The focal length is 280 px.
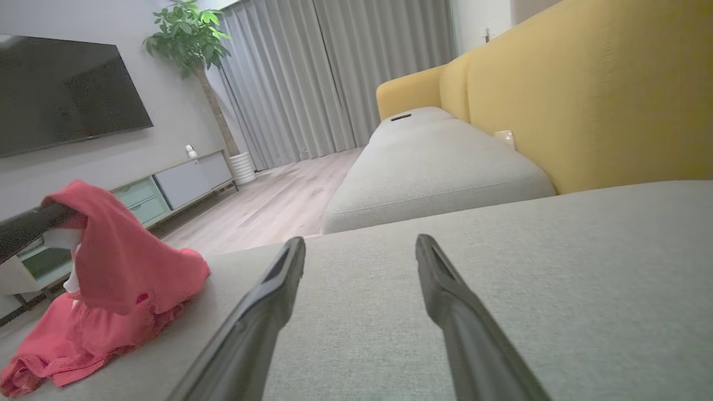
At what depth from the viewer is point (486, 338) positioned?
0.064 metres

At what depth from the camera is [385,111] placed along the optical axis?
9.347 ft

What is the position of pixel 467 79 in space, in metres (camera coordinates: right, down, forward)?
(0.591, -0.763, 1.446)

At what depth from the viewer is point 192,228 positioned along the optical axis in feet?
7.281

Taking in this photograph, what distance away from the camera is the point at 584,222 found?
1.039 feet

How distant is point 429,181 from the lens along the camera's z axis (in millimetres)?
672

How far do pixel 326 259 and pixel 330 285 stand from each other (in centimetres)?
7.1

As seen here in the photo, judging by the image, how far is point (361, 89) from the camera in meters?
3.571

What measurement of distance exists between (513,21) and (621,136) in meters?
1.429

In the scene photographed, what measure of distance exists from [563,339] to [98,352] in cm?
48.5

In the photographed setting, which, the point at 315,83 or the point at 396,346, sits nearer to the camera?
the point at 396,346

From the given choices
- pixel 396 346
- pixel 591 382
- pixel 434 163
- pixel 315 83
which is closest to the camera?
pixel 591 382

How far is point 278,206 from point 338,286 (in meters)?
1.950

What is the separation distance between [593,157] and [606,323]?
1.504 feet

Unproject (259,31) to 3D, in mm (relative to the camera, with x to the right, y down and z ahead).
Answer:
(-1249, -2454, 3449)

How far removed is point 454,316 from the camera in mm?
74

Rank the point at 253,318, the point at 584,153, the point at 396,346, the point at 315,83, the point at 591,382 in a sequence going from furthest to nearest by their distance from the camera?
the point at 315,83
the point at 584,153
the point at 396,346
the point at 591,382
the point at 253,318

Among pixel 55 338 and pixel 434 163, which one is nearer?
pixel 55 338

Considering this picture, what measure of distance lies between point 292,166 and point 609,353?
3895 millimetres

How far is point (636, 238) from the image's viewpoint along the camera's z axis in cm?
26.6

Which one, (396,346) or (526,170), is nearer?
(396,346)

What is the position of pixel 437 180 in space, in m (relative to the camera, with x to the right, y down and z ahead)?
(0.196, -0.104, 0.665)

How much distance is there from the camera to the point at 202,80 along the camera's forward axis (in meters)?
3.148
